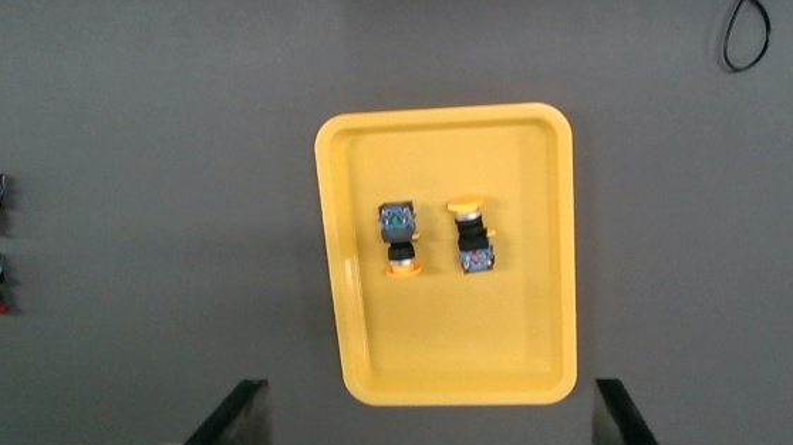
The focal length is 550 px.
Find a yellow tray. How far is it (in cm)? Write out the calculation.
Pixel: (435, 337)
Edges: (443, 108), (449, 404)
Span in pixels = √((449 − 443)² + (404 − 108)²) = 296 px
Real span ≈ 33.7 cm
Depth = focal length × real span ÷ span in pixels = 550 × 33.7 ÷ 296 = 62.6 cm
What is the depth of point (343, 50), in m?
0.58
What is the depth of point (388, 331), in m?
0.65
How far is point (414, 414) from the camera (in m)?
0.67
